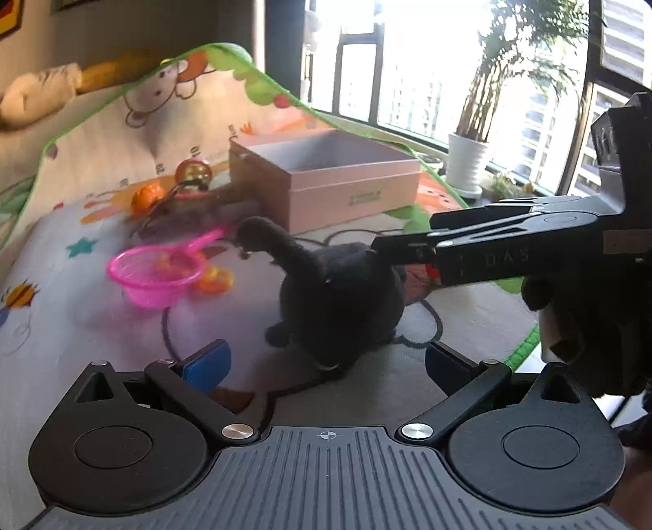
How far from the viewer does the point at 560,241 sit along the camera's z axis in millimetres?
100

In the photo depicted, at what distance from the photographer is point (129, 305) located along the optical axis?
217 mm

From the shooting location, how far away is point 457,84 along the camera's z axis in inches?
79.03

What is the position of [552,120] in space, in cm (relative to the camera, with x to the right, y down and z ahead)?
(151.2, -99.7, 144.7)

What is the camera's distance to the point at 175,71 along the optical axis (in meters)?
0.559

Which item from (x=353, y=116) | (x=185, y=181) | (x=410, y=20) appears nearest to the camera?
(x=185, y=181)

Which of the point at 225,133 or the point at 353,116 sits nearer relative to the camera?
the point at 225,133

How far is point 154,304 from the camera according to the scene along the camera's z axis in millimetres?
217

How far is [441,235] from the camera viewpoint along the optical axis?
144mm

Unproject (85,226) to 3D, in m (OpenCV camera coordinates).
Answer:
(-0.321, -0.057, 0.310)

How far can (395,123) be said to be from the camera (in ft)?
8.846

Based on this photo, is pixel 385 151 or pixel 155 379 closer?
pixel 155 379

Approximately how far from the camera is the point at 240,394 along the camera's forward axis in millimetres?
171

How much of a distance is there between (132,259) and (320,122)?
661mm

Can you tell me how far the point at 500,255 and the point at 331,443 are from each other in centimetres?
10.0

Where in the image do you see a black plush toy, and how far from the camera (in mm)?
[342,294], 157 mm

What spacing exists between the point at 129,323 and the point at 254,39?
3.416 ft

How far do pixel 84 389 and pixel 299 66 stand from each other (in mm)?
1484
